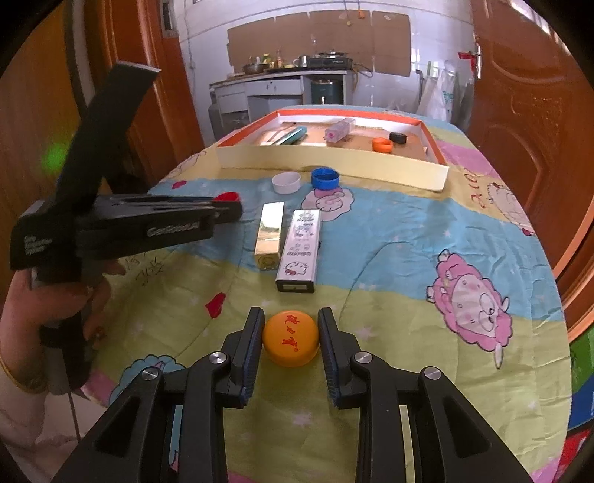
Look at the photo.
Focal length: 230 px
Checking: how far is the orange cap seen at (290, 339) from my camera right now (millimetres)? 106 millimeters
What's the distance to point (417, 350) from the camera position (millimetres)? 111 millimeters
distance from camera to point (331, 354) (millimetres)? 80 millimeters
How far is point (446, 398) from me, looking through this camera (millimetres)? 49 millimeters
What's the camera depth reading for point (416, 130) (millimetres)? 340 millimeters
